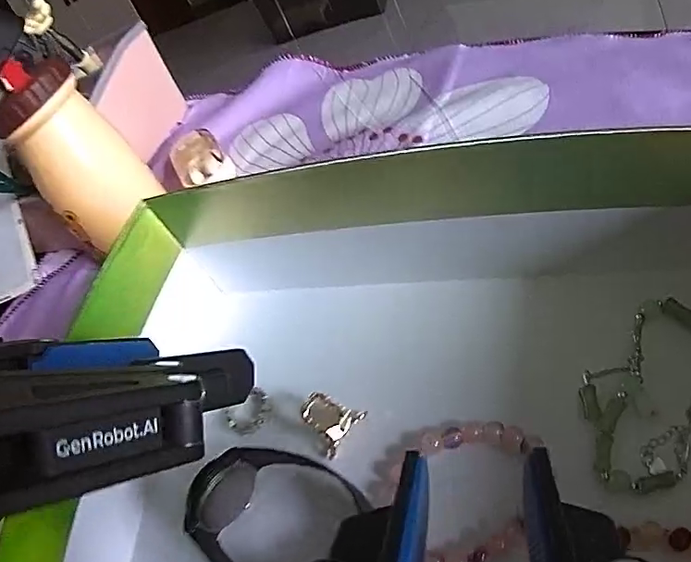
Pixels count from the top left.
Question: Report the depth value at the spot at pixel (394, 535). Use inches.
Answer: 3.4 in.

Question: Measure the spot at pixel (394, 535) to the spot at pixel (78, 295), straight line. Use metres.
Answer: 0.353 m.

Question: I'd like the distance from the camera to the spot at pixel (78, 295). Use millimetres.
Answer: 375 mm.

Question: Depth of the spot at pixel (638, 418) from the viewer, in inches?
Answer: 6.7 in.

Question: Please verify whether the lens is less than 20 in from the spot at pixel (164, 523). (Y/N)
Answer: Y.

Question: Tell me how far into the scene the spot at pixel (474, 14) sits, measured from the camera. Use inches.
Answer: 53.7 in.

